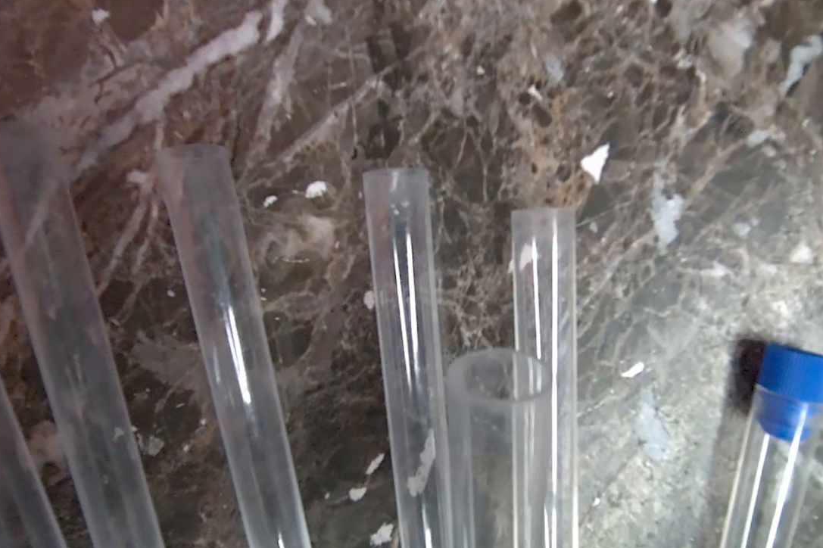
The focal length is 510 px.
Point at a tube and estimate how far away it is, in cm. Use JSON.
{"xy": [197, 184], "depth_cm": 12.5}
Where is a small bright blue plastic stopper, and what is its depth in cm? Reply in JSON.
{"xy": [797, 376], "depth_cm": 11.9}
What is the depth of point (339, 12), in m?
0.123
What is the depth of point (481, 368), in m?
0.134
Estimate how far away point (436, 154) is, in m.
0.127
